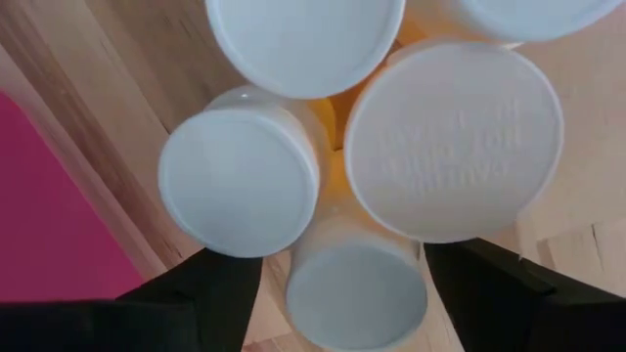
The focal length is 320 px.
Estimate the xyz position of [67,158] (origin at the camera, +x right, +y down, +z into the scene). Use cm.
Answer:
(-11.9, -0.8, 14.9)

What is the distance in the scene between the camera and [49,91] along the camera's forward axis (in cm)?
13.7

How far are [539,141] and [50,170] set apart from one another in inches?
7.24

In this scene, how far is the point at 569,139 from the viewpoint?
12.7 cm

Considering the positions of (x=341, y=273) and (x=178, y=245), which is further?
(x=178, y=245)

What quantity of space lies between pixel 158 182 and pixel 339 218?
0.044 metres

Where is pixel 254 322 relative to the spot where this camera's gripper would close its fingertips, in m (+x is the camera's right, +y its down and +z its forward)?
(-0.046, 0.063, 0.067)

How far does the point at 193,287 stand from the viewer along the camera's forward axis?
0.062 m

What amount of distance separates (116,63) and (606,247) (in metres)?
0.231

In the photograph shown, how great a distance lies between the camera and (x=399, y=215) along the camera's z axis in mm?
73

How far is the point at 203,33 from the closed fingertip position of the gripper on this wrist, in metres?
0.094

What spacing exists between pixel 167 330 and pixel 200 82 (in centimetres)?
10.6

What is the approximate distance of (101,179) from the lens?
15.1 cm

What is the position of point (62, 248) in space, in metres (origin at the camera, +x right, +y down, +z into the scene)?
(-0.110, 0.031, 0.134)

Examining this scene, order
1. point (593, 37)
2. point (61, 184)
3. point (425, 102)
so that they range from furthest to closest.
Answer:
point (61, 184) → point (593, 37) → point (425, 102)

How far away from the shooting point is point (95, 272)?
146mm

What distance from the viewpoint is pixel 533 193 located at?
68mm

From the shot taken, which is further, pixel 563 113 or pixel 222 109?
pixel 563 113

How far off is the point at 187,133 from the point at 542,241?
15.8cm

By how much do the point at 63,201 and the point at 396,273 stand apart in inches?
5.94

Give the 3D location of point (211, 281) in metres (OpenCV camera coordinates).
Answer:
(-0.022, 0.022, 0.066)

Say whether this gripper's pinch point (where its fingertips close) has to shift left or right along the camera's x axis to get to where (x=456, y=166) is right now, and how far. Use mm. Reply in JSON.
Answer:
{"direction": "right", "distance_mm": 19}

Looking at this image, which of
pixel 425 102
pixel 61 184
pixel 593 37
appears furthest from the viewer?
pixel 61 184

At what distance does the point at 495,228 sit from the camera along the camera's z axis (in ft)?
0.236

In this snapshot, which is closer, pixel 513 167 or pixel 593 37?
pixel 513 167

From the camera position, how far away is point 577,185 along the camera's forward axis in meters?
0.134

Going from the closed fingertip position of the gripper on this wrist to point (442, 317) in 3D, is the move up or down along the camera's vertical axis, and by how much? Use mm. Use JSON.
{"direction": "down", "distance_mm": 56}
